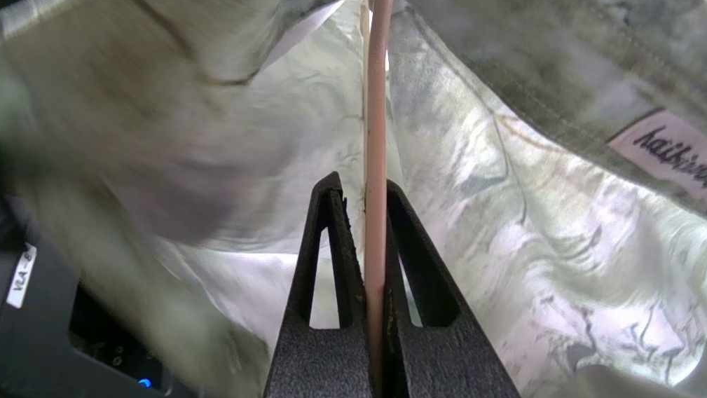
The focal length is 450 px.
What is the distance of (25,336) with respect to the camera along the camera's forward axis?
0.245 metres

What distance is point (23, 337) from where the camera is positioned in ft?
0.796

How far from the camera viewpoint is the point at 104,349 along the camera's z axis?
18.95 inches

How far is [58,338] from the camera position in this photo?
0.268 meters

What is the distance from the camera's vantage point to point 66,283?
289mm
